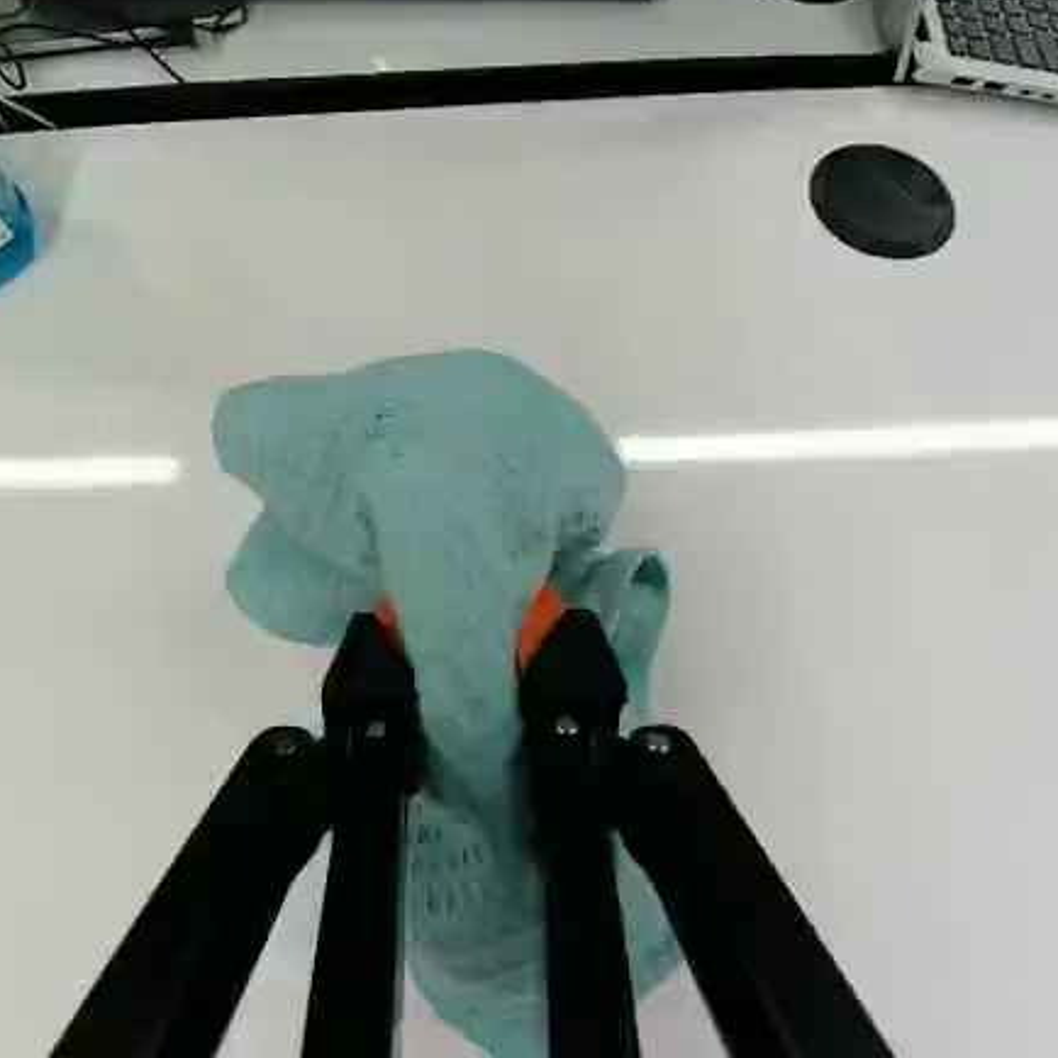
> Suppose two grippers wait at opposite side edges of the image. Which one, left or right, has the shorter reach to the round black disc?
right
> Is the round black disc more or less of a hazard to an arm working on the right side of the view than to one on the left?
more
